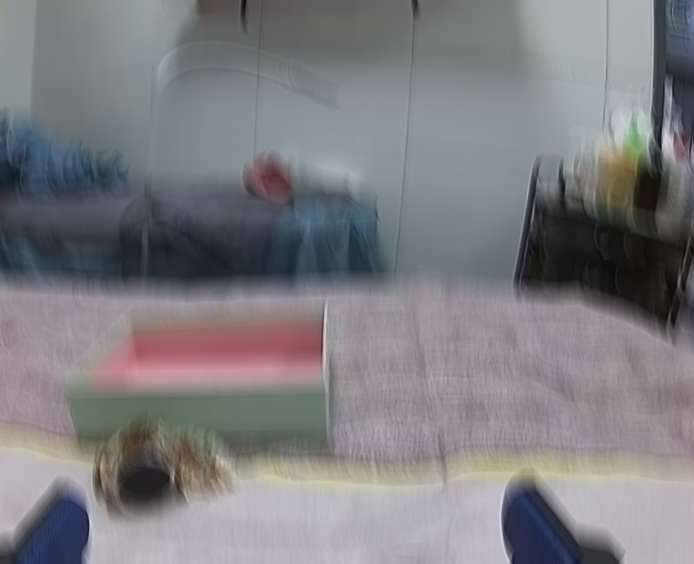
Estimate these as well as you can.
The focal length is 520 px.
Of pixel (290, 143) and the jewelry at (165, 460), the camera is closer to the jewelry at (165, 460).
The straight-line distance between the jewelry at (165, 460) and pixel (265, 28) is 1.8 m.
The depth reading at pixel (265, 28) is 1.7 m.
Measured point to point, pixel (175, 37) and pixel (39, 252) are 1.1 m apart.
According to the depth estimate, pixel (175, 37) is 1.9 m from the camera.
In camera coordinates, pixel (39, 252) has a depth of 1.4 m.
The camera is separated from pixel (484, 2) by 1.4 m.
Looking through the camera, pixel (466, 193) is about 1.5 m away.
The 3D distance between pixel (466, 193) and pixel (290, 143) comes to 0.7 m.
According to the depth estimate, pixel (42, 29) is 2.4 m from the camera.
